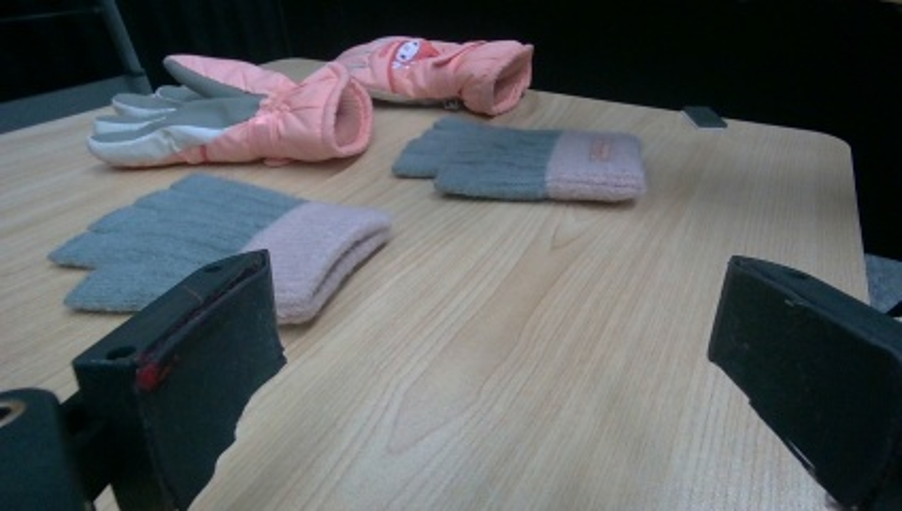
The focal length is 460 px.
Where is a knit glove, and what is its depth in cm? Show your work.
Location: (486, 162)
Edge pixels: (402, 151), (643, 174)
Size in the image = sqrt((643 - 402)^2 + (174 - 151)^2) = 242 px
Actual size: about 15.4 cm
Distance = focal length * actual size / size in the image = 460 * 15.4 / 242 = 29.3 cm
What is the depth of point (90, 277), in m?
0.209
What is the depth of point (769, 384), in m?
0.077
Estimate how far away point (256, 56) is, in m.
1.342
